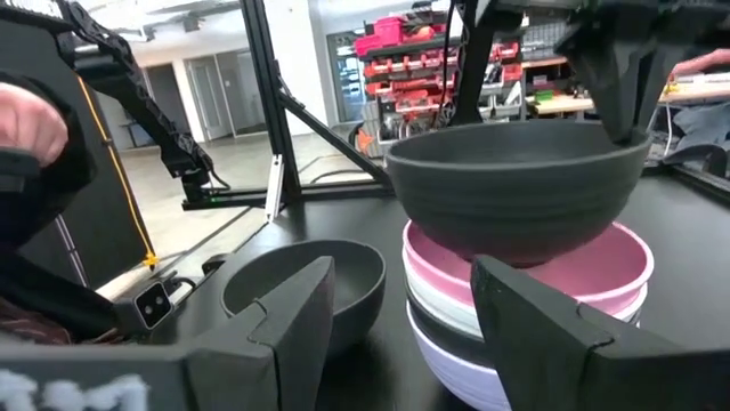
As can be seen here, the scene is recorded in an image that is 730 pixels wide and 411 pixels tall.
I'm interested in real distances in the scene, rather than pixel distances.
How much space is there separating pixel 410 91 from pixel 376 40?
37.4 centimetres

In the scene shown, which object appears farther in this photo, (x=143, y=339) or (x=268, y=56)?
(x=268, y=56)

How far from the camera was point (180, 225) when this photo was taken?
3.332 m

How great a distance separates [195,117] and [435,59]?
3.664 meters

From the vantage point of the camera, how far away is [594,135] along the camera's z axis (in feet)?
0.762

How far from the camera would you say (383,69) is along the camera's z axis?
2.239 metres

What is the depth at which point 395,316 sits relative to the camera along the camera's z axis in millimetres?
379

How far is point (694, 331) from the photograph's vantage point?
307 millimetres

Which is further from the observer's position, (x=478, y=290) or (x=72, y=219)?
(x=72, y=219)

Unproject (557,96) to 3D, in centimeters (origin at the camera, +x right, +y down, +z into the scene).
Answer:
(121.2, -71.6, 235.6)

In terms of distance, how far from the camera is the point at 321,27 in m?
4.531

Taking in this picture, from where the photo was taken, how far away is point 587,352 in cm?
5.8

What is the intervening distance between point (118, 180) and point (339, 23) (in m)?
3.213

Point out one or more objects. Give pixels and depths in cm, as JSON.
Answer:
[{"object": "white bowl", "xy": [439, 308], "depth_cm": 21.1}, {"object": "lavender bowl", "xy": [451, 365], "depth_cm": 22.0}, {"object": "pink bowl", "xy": [610, 268], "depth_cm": 23.9}]

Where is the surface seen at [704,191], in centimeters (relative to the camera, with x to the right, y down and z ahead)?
(51.9, -2.7, 56.7)

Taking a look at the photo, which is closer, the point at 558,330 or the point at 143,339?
the point at 558,330

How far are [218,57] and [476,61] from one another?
479.6cm

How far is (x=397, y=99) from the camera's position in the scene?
238.4cm
